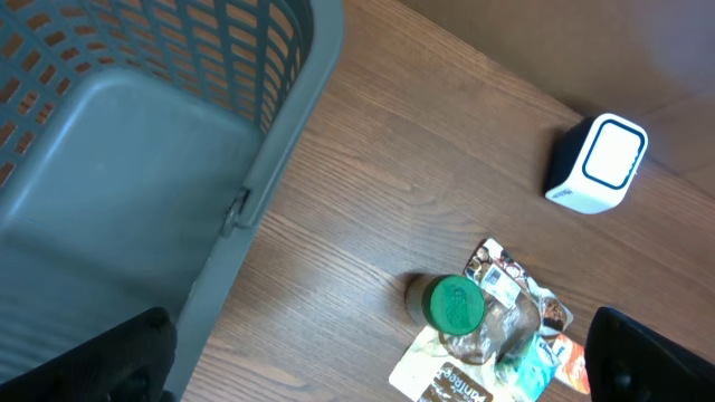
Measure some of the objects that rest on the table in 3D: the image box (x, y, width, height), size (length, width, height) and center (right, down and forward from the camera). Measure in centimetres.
- jar with green lid: [406, 275, 79, 61]; [7.3, 6.2, 8.6]; [9.7, 12.2, 43.9] cm
- white and navy box: [545, 114, 103, 100]; [11.8, 9.2, 8.9]; [33.4, -4.8, 51.8] cm

